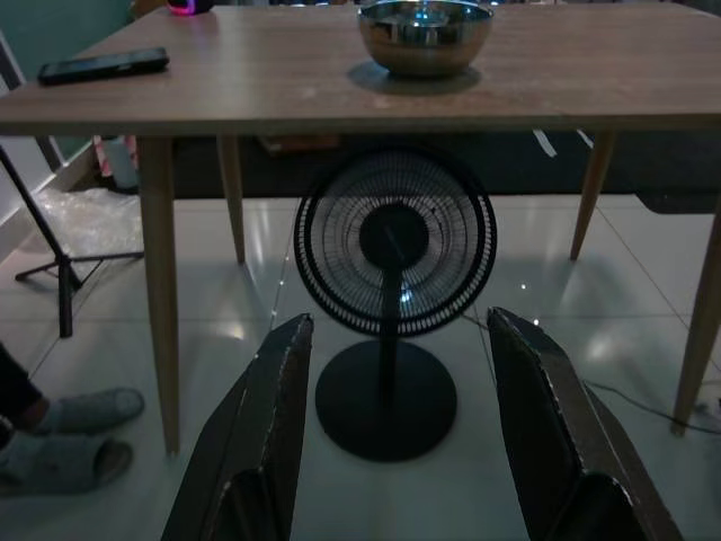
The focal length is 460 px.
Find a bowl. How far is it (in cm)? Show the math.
Position in the image: (446, 45)
Edge pixels: (363, 38), (486, 38)
Apparent size = 486 − 363 = 123 px
Actual size ≈ 15.6 cm
Distance = focal length × actual size / apparent size = 460 × 15.6 / 123 = 58.3 cm
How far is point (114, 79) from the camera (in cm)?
60.8
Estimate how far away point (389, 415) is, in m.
0.982
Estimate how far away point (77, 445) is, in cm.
89.4
